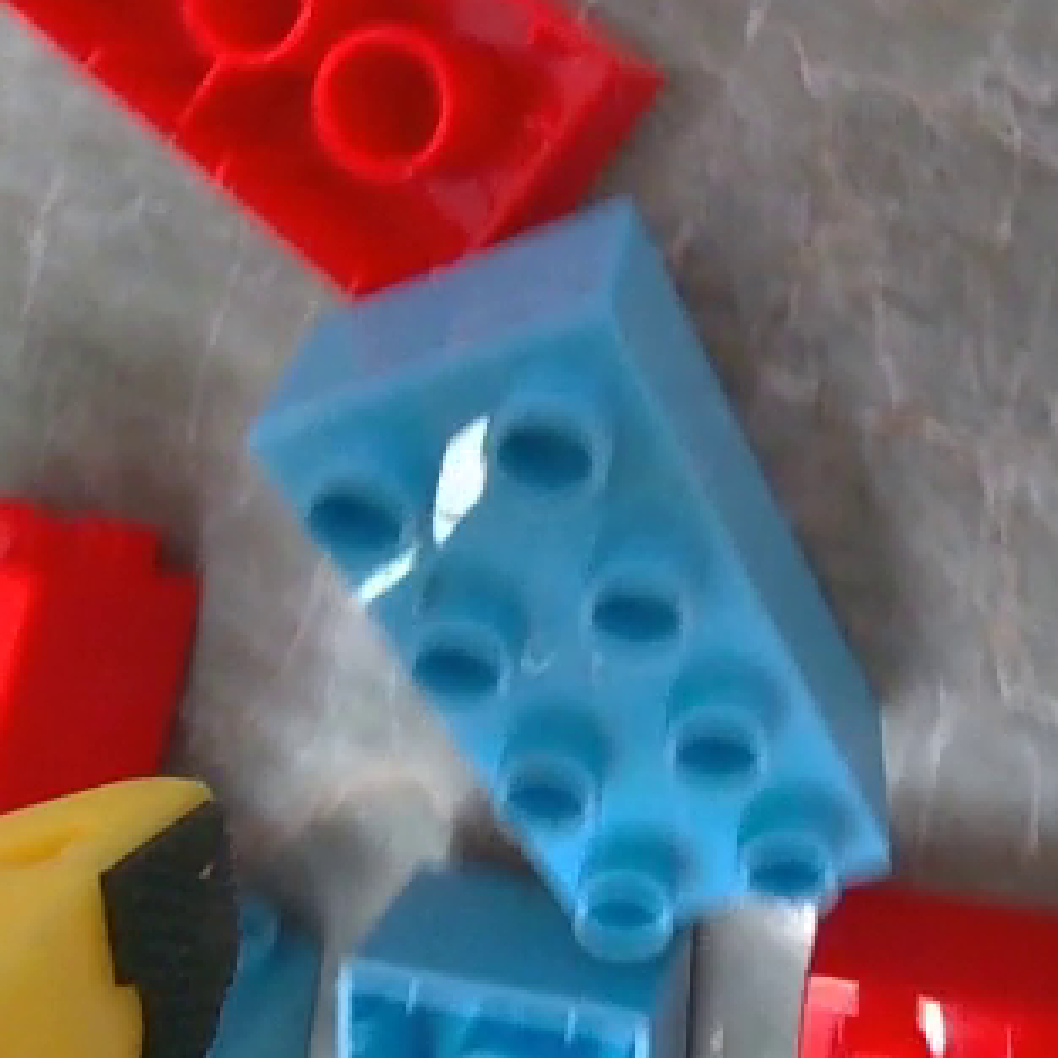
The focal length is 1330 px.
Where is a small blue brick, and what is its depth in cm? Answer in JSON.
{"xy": [505, 441], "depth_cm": 9.7}
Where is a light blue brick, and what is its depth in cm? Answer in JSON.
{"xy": [265, 1022], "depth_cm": 14.4}
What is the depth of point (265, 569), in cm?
15.1
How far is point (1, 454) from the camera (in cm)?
15.6
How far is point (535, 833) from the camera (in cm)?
11.7
